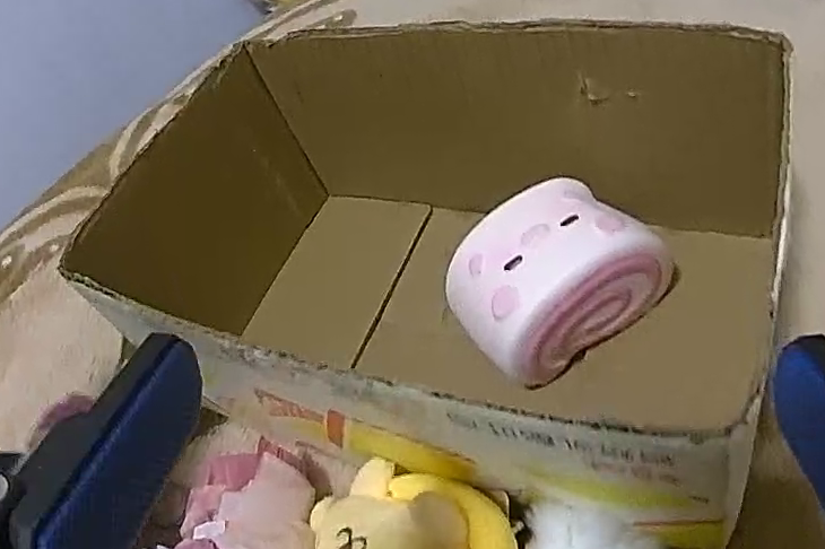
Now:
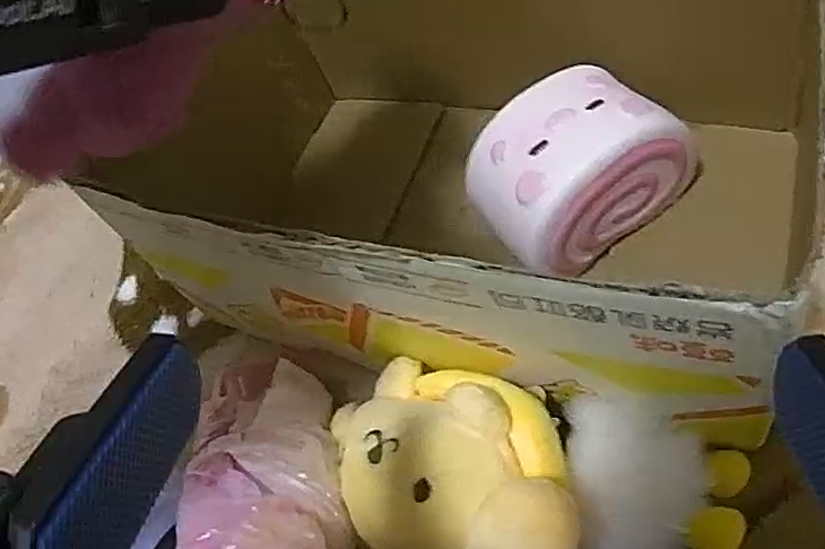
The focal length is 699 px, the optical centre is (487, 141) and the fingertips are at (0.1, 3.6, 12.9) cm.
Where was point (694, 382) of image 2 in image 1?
[649, 497]
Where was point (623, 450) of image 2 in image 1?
out of view
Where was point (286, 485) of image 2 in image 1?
out of view
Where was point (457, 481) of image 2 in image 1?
out of view
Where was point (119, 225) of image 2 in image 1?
[112, 318]
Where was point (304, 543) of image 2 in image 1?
out of view
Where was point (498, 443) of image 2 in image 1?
out of view
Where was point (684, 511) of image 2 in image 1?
out of view
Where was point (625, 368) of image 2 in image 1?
[582, 483]
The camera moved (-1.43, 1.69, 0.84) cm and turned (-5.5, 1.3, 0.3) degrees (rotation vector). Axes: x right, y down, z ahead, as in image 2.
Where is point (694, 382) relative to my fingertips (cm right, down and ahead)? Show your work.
Match in image 1: (649, 497)
Lens distortion: large, but it has little effect on this depth
Without the rotation = (649, 497) rotated by (5.5, -1.3, -0.3) degrees = (628, 414)
Disparity in x = 628 - 694 = -66 px
Pixels from centre = 628 - 487 = 141 px
Depth = (focal length · move right - pixels from centre · move ahead) / disparity = (699 · (-1.43) - 141 · 0.84) / (-66) = (-999.57 - 118.44) / (-66) = -1118.01 / (-66) = 16.9 cm
Right of the camera ≈ 5.4 cm
Down from the camera ≈ 6.3 cm
Offset = (right, down, depth) - fingertips = (5.4, 6.3, 16.9) - (0.1, 3.6, 12.9) = (5.3, 2.7, 4.0) cm
If I closed now, would that point be between the fingertips? no
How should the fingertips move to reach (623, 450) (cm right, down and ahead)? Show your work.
Match in image 1: out of view, so can't triangulate
Depth by eye ≈ 17.7 cm
Right of the camera ≈ 3.7 cm
Down from the camera ≈ 8.5 cm
Offset = (right, down, depth) - fingertips = (3.7, 8.5, 17.7) - (0.1, 3.6, 12.9) = (3.6, 4.9, 4.8) cm
If I closed now, would that point be between the fingertips? no
